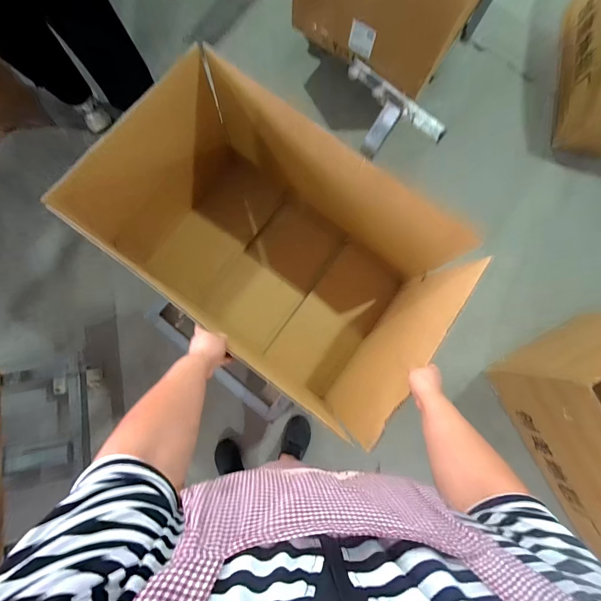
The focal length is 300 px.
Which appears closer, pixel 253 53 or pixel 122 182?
pixel 122 182

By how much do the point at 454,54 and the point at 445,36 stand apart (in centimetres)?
74.4

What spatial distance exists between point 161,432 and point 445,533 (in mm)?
319

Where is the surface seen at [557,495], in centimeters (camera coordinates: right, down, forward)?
(103.6, 78.7, 122.6)

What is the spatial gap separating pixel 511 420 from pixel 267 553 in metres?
1.462

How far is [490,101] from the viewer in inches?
63.59

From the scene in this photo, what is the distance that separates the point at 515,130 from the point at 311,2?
3.968 ft

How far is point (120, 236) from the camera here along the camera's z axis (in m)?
0.897

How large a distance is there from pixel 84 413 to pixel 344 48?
1.738 metres

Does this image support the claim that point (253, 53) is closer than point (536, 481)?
No

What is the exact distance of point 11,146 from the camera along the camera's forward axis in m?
1.258

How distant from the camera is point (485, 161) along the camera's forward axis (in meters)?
1.725

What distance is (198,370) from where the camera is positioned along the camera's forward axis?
19.55 inches

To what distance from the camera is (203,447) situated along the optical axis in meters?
1.161

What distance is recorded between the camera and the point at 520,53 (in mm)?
1615

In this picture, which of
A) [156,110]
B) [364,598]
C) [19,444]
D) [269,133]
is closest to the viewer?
[364,598]

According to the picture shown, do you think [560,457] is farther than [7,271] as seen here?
No

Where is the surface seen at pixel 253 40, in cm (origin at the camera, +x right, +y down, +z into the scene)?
(-24.0, -130.7, 149.9)

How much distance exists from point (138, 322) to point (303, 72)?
1.459 meters

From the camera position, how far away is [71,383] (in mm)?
1046

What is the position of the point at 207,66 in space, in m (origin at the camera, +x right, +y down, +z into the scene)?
(-0.252, -0.634, 0.807)

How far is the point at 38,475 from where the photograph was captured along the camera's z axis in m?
1.116

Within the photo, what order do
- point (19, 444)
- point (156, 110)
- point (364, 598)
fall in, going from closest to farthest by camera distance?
1. point (364, 598)
2. point (156, 110)
3. point (19, 444)
